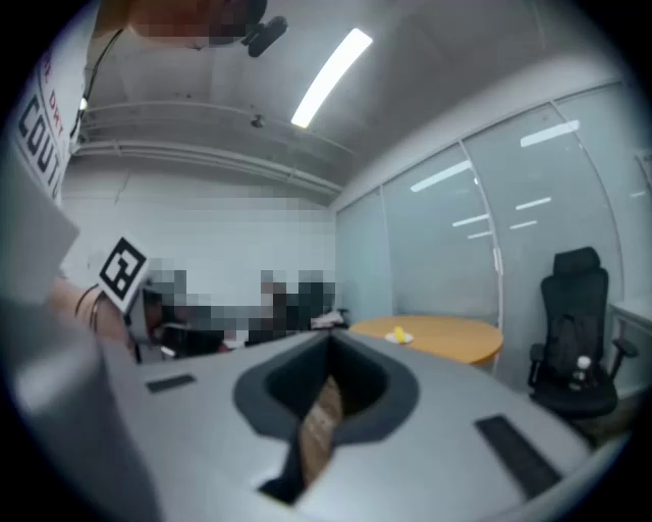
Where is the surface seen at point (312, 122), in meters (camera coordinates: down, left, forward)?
(-2.203, 0.269, 2.041)

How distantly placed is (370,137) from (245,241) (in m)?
2.666

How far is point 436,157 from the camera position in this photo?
127.2 cm

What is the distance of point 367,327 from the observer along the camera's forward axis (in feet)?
3.413

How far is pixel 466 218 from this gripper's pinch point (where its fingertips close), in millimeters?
1589

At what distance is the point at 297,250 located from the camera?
8.548 ft

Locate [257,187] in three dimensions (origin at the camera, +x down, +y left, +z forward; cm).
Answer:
(-125.3, 127.3, 246.2)

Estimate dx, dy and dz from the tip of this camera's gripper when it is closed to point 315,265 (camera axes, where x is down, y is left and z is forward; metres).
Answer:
(0.093, 0.229, 2.597)

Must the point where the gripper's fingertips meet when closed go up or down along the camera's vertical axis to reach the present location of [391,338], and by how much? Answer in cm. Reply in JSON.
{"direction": "down", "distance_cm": 40.1}

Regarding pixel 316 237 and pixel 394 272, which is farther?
pixel 316 237

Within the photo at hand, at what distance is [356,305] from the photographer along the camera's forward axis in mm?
2200

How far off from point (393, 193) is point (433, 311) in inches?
56.39

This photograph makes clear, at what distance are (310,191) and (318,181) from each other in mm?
543

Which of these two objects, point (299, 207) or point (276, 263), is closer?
point (276, 263)

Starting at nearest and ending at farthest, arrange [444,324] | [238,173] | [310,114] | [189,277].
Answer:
1. [444,324]
2. [310,114]
3. [189,277]
4. [238,173]

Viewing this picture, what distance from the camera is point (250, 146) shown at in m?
2.260

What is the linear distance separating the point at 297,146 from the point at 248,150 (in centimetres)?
91.6

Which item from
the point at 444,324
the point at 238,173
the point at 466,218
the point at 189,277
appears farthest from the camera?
the point at 238,173

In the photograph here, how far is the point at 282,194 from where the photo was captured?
267.9 cm

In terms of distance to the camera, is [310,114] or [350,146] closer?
[310,114]

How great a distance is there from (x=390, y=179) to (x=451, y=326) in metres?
1.780

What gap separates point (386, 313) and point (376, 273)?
51.4 cm

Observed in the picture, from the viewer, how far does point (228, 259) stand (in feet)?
6.696

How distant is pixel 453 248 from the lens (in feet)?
3.799

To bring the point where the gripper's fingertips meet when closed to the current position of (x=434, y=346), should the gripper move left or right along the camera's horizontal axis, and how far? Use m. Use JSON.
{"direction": "right", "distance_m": 0.528}

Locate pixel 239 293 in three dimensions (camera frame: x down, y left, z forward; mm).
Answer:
(521, 1289, 2027)

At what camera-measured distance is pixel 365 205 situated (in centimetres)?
220.7
